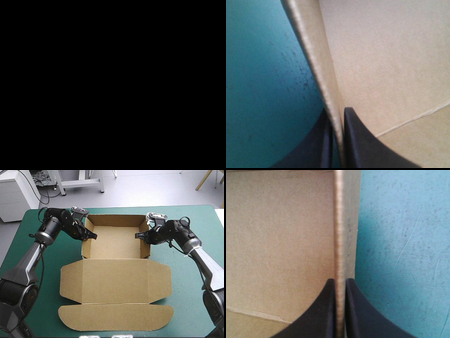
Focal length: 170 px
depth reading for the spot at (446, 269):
0.21 m.
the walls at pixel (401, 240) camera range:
0.23 m.
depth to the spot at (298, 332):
0.06 m.
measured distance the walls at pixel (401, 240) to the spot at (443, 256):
0.05 m.
